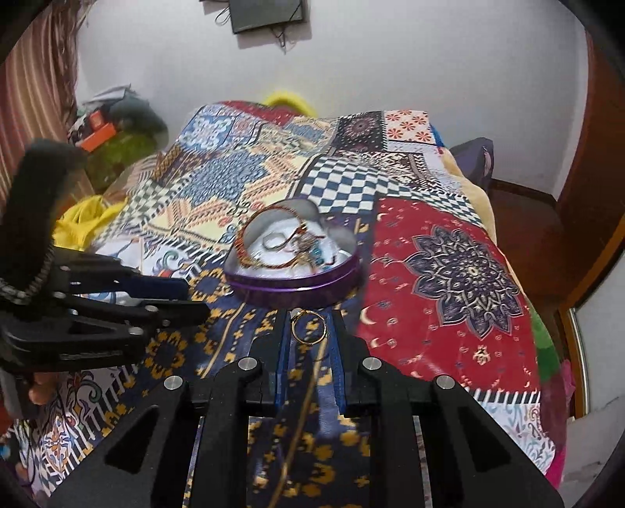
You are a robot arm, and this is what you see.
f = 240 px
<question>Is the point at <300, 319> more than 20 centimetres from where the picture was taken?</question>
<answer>No.</answer>
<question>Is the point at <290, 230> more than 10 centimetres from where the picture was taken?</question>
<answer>Yes.</answer>
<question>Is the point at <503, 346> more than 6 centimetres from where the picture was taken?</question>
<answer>Yes.</answer>
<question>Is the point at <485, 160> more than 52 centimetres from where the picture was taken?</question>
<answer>Yes.</answer>
